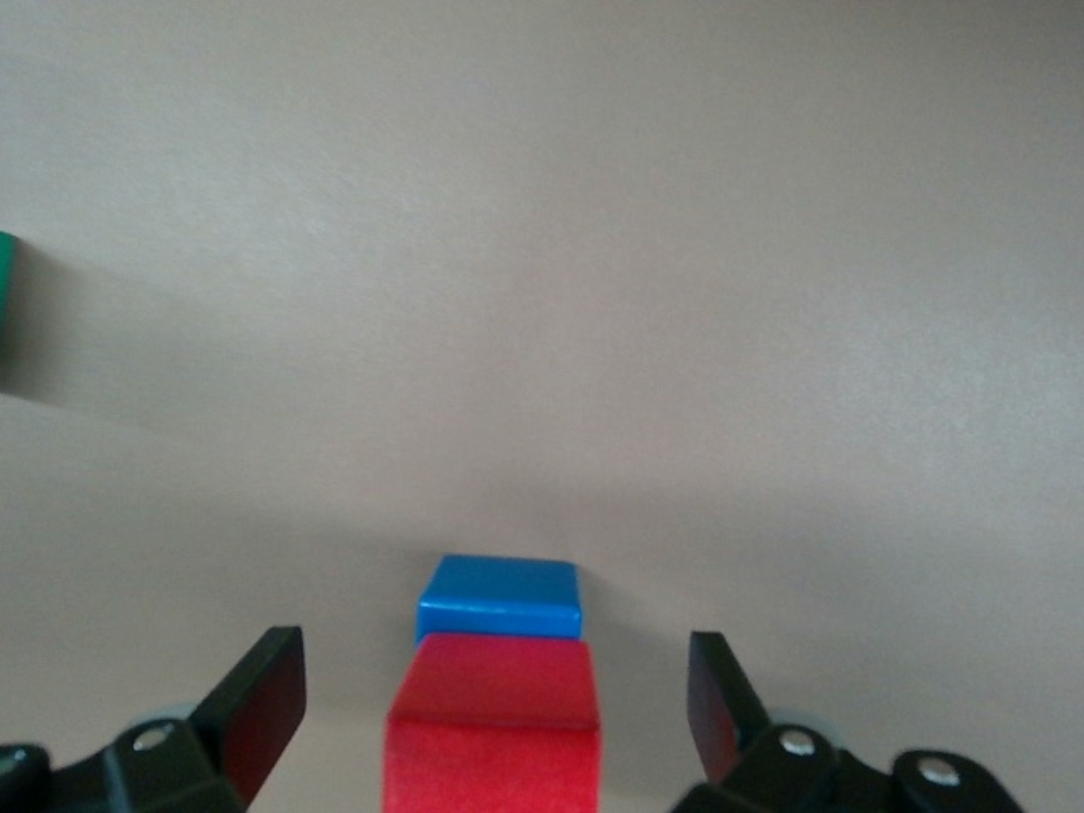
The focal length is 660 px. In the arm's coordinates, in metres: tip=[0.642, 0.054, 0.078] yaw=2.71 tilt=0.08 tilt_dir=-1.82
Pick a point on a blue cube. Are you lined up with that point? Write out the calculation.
Blue cube: at (500, 597)
Spot straight below the gripper: (511, 603)
Offset right in the image ≈ -0.004 m
Offset up in the image ≈ 0.001 m
Image right, in the arm's axes = (cos(yaw), sin(yaw)) = (cos(2.71), sin(2.71)) = (-0.908, 0.418)
Image up, in the arm's axes = (-sin(yaw), cos(yaw)) = (-0.418, -0.908)
Move = offset right * image right + offset up * image up = -0.004 * (-0.908, 0.418) + 0.001 * (-0.418, -0.908) = (0.003, -0.003) m
Goal = tip + move = (0.642, 0.054) + (0.003, -0.003) = (0.645, 0.051) m
Distance to move = sqrt(0.003^2 + (-0.003)^2) = 0.004 m
Lined up (within 0.02 m)? 0.004 < 0.02, so yes
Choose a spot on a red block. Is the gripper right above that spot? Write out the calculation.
Red block: at (493, 720)
Spot straight below the gripper: (511, 603)
Offset right in the image ≈ -0.001 m
Offset up in the image ≈ -0.006 m
Image right, in the arm's axes = (cos(yaw), sin(yaw)) = (cos(2.71), sin(2.71)) = (-0.908, 0.418)
Image up, in the arm's axes = (-sin(yaw), cos(yaw)) = (-0.418, -0.908)
Move = offset right * image right + offset up * image up = -0.001 * (-0.908, 0.418) + (-0.006) * (-0.418, -0.908) = (0.003, 0.005) m
Goal = tip + move = (0.642, 0.054) + (0.003, 0.005) = (0.645, 0.059) m
Distance to move = sqrt(0.003^2 + 0.005^2) = 0.006 m
Lined up (within 0.02 m)? 0.006 < 0.02, so yes
